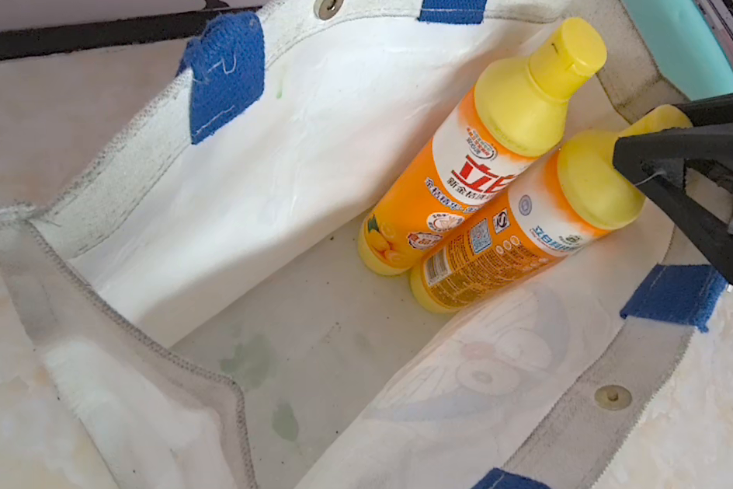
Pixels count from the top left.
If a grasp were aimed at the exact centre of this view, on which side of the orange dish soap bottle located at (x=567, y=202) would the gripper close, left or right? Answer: Left.
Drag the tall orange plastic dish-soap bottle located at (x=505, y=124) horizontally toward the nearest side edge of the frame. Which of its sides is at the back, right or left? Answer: Left.
